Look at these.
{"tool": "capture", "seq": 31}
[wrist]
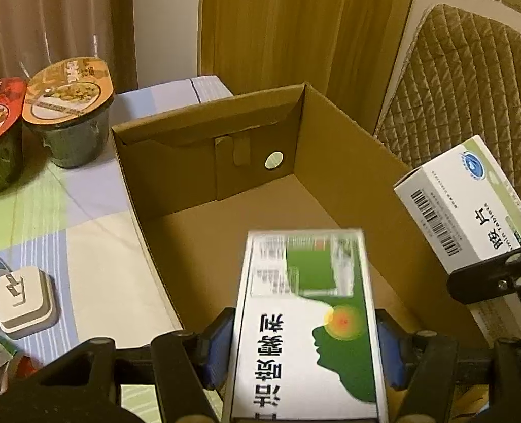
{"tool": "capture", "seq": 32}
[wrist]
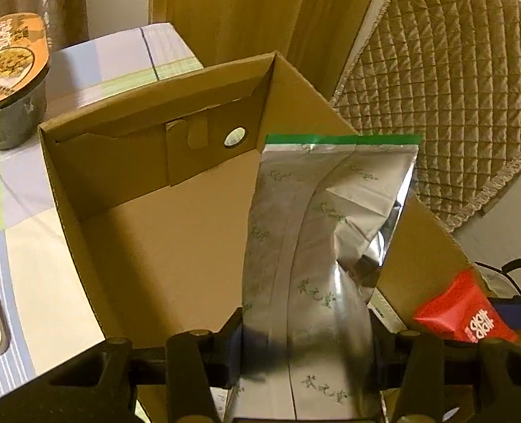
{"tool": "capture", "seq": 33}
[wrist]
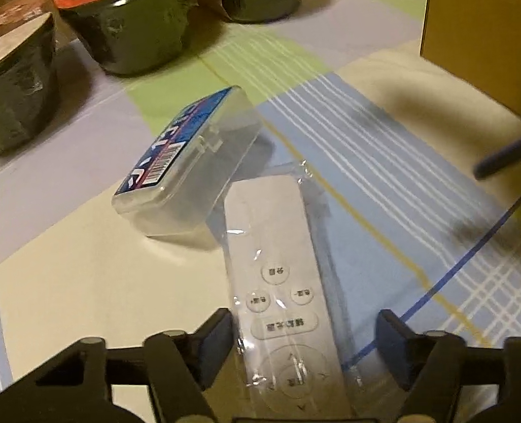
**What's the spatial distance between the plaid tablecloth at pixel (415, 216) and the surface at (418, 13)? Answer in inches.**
11.1 inches.

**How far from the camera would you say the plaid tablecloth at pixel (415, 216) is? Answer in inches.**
7.5 inches.

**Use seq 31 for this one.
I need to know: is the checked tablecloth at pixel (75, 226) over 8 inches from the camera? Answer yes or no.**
Yes.

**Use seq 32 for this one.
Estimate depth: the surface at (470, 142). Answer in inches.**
22.6 inches.

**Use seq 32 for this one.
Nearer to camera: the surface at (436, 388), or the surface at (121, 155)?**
The surface at (436, 388).

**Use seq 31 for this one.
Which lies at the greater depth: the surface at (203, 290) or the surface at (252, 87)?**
The surface at (252, 87).

